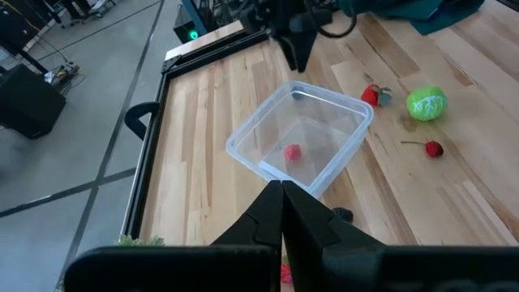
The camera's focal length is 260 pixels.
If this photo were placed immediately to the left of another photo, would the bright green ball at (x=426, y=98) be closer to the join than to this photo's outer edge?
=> Yes.
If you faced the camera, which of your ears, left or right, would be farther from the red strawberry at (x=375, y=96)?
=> Right.
